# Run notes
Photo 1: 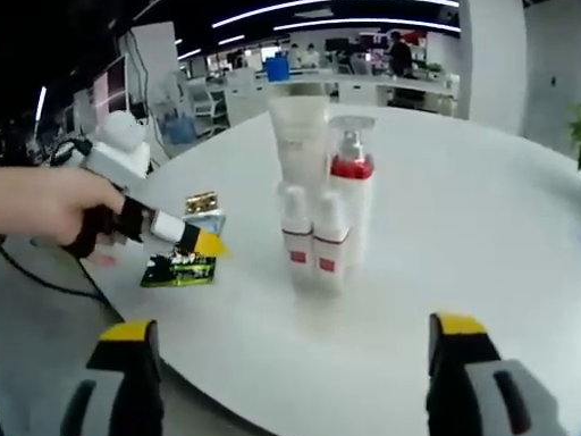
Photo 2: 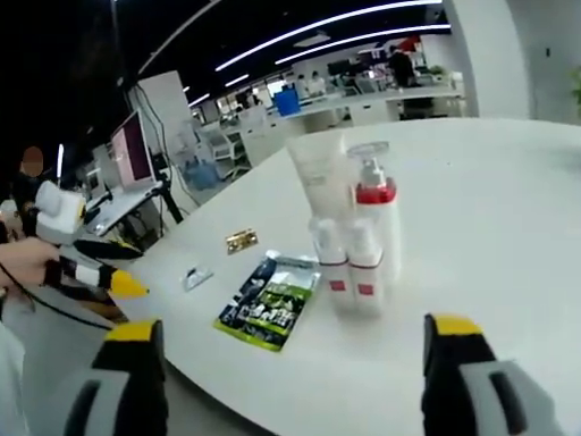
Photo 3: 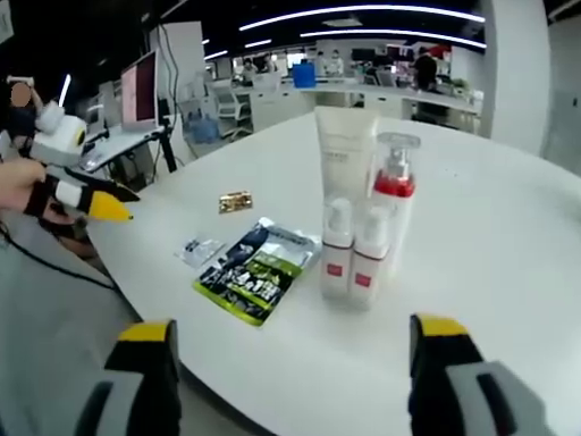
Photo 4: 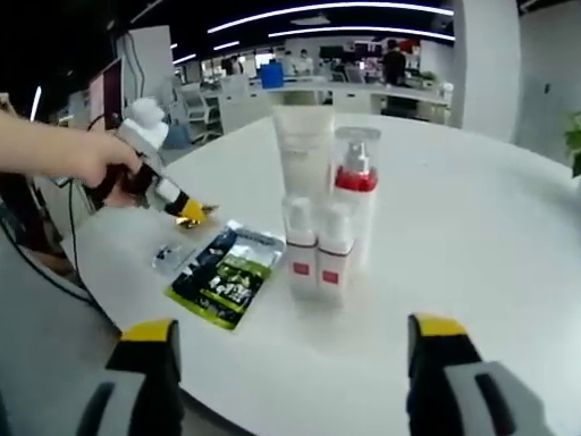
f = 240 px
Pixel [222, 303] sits 25.1 centimeters from the camera.
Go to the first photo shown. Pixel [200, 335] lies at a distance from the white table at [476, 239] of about 38.4 centimeters.
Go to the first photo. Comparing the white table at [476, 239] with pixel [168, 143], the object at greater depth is pixel [168, 143].
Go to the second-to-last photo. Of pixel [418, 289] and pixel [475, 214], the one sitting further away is pixel [475, 214].
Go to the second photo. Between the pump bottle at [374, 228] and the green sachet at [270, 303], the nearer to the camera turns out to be the pump bottle.
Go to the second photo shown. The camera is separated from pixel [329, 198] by 23.6 centimeters.
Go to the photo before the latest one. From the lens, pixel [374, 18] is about 374.7 centimeters away.
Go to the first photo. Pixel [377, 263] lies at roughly 26.9 centimeters from the camera.
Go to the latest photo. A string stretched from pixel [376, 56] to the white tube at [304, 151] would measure 496.1 centimeters.
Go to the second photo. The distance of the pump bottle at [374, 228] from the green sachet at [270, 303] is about 17.7 centimeters.
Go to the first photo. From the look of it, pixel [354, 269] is 26.7 centimeters from the camera.
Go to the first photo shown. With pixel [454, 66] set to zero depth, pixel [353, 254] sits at -338.1 centimeters.
